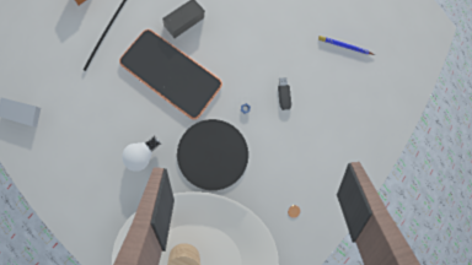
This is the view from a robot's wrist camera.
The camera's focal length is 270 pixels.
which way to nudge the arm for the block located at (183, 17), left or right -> left
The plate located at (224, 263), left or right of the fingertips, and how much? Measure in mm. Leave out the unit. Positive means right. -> -17
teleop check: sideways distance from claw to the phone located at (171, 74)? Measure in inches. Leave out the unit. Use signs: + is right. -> -3.7
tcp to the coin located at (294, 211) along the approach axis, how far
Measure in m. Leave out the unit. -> 0.158
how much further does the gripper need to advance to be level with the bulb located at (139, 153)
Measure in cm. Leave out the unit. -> 17.0
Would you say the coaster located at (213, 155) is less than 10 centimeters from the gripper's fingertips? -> no
